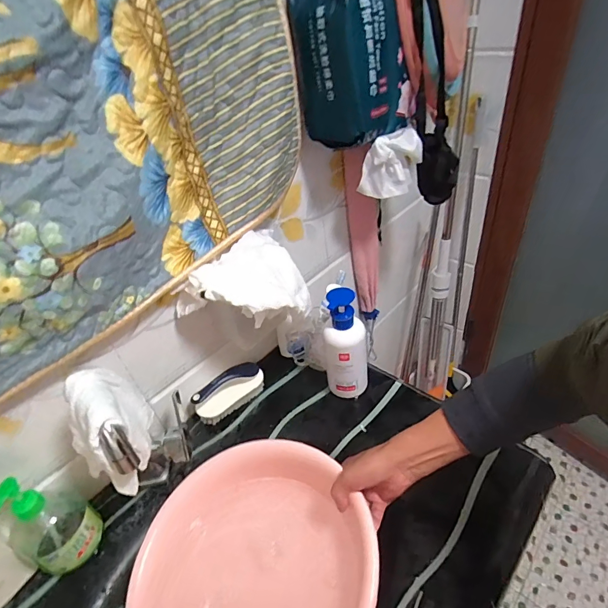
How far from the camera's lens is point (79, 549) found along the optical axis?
51.5 centimetres

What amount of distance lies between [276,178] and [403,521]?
532 millimetres

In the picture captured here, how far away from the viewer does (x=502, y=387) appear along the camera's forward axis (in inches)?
16.89

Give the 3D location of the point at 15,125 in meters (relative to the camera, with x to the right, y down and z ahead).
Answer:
(-0.265, -0.163, 0.374)

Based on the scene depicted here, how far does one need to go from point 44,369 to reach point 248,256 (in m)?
0.29

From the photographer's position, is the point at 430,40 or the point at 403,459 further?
the point at 430,40

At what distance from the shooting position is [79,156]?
41.8 centimetres

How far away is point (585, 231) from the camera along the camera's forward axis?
4.598 ft

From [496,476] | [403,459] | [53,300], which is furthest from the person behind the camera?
[496,476]

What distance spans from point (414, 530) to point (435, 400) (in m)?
0.23

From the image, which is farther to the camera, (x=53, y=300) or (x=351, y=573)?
(x=351, y=573)

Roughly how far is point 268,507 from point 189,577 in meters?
0.14

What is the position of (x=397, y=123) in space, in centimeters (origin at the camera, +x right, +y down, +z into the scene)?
(15.7, -30.3, 66.7)

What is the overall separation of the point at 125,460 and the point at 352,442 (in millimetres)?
353

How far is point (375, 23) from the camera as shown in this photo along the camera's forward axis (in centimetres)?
57.1

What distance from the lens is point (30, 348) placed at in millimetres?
443

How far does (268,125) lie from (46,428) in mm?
512

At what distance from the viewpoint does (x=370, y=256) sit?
0.98m

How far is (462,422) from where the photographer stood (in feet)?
1.49

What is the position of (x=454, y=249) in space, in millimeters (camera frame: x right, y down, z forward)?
(515, -184, 1339)

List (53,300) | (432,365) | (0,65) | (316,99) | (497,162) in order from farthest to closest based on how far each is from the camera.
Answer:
(432,365)
(497,162)
(316,99)
(53,300)
(0,65)

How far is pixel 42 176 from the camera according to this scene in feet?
1.32

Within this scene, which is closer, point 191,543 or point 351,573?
point 351,573
